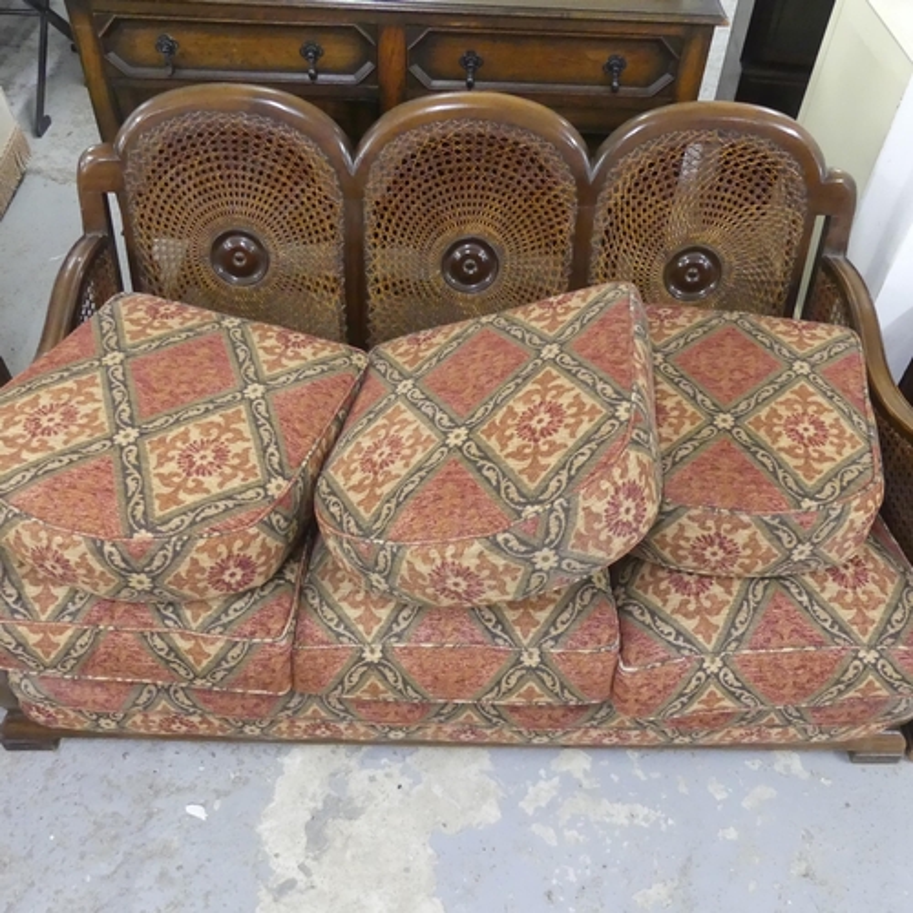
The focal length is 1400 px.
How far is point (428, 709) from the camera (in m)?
2.520
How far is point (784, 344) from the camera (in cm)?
256.9
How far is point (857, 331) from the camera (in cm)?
263.1
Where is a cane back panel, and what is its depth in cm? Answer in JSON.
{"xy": [236, 216], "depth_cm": 266.8}
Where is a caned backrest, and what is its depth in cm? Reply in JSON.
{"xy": [459, 207], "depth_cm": 266.1}
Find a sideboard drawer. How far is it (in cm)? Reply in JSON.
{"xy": [240, 50], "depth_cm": 299.1}
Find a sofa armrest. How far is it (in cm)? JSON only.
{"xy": [81, 287], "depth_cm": 265.3}
